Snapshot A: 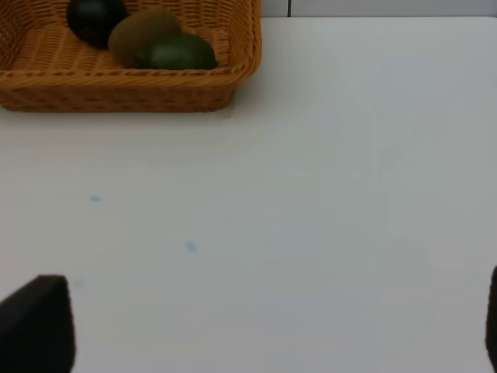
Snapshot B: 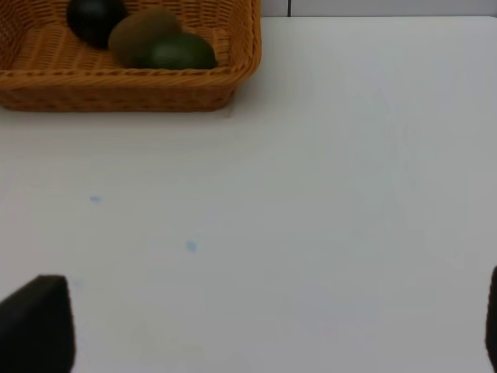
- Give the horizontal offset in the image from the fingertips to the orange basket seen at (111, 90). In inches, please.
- 5.3 in to the left
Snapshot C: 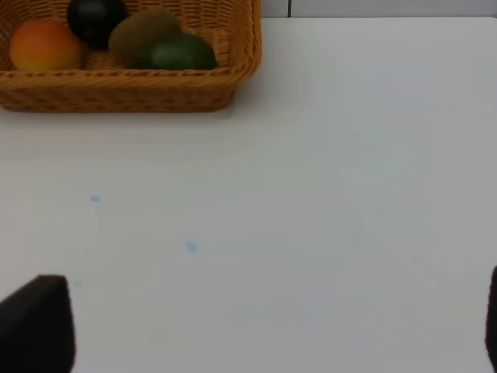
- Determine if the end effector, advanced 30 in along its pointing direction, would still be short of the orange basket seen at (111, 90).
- No
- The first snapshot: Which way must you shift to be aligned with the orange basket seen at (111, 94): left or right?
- Left
